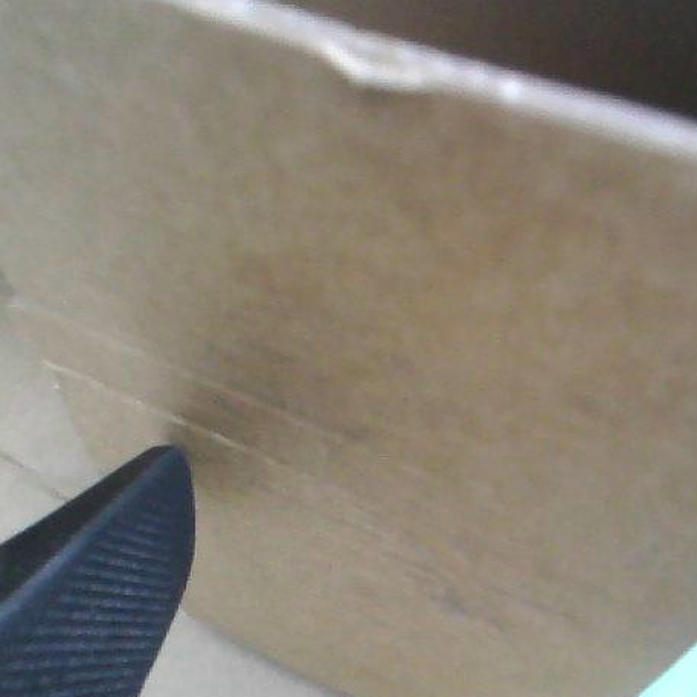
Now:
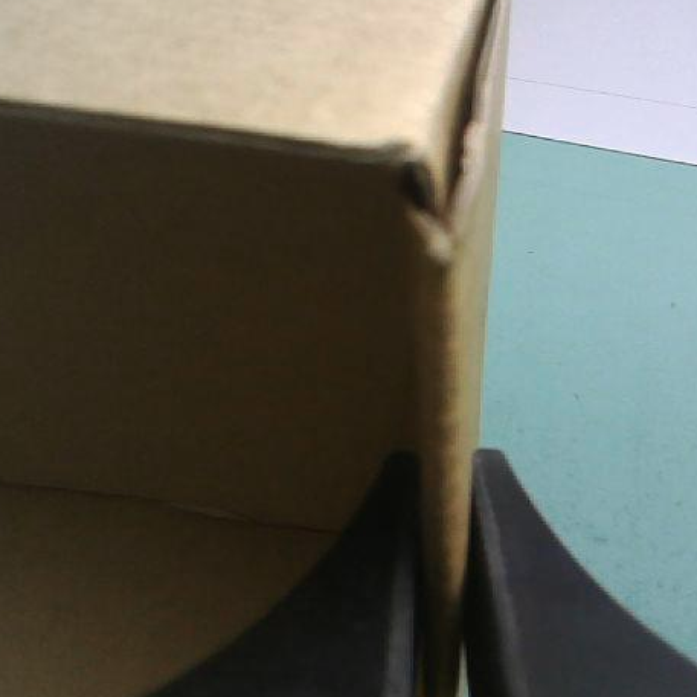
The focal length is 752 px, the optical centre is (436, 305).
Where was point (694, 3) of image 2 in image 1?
out of view
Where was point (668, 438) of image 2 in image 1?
out of view
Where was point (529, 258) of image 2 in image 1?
out of view
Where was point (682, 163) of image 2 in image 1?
out of view
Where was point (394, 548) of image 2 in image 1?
on the gripper
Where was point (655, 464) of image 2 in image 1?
out of view
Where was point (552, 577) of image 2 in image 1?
on the gripper
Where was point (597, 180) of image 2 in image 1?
out of view
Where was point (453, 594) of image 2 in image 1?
on the gripper
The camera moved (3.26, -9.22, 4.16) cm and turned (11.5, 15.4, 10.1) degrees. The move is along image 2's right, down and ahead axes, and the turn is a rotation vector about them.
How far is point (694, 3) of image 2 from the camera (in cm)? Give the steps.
Match in image 1: out of view, so can't triangulate
Depth ≈ 69.1 cm
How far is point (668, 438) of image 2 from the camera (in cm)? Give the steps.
Match in image 1: out of view, so can't triangulate
Depth ≈ 33.6 cm
